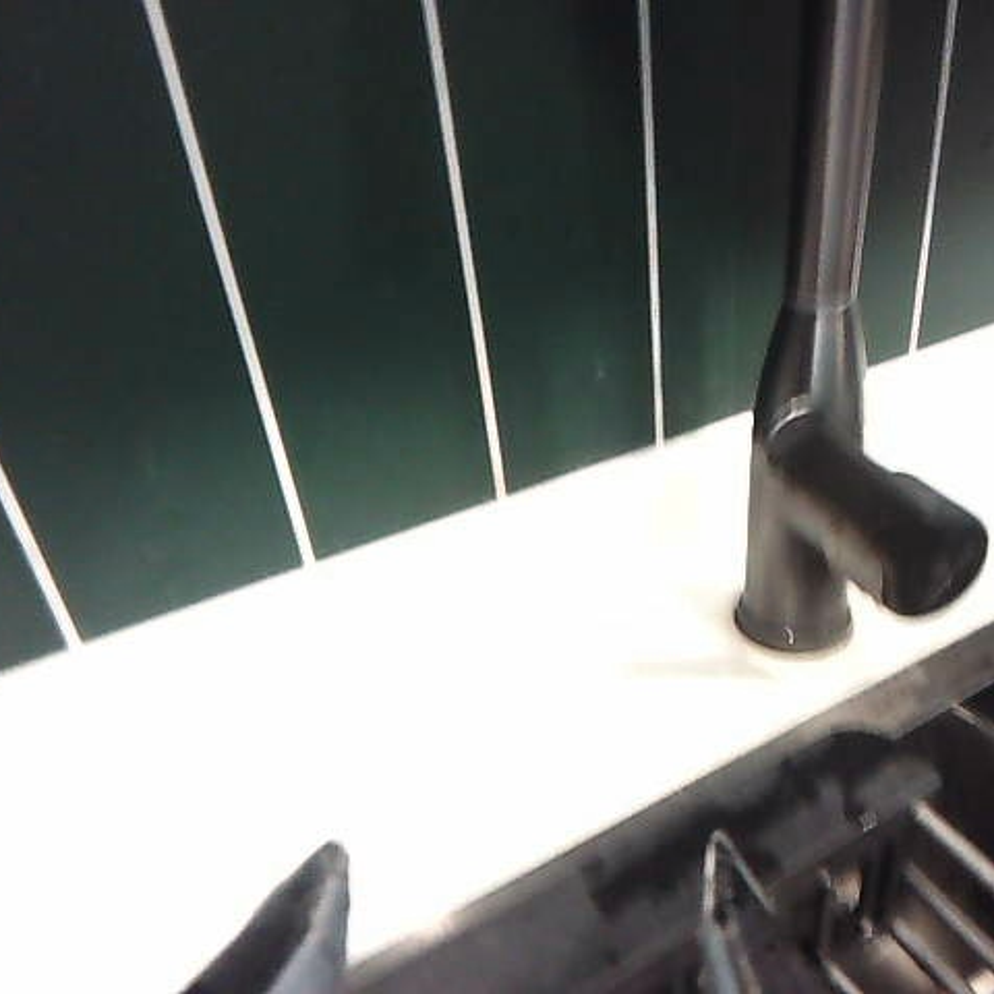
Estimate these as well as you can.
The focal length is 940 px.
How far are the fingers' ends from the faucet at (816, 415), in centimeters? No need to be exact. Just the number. 25
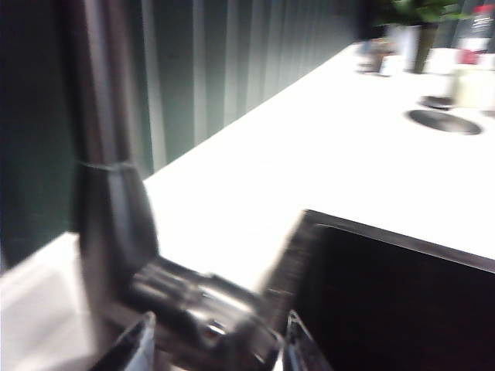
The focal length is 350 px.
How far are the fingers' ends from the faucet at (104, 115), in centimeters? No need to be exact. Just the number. 9
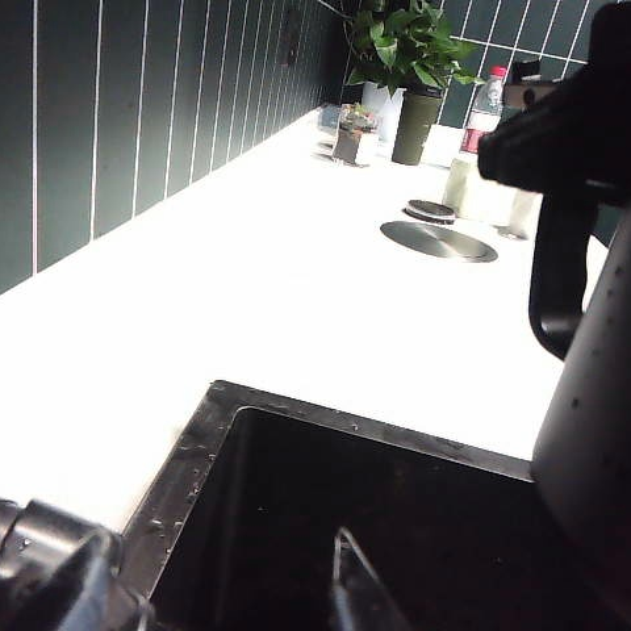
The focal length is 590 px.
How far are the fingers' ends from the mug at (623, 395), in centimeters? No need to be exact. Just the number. 7
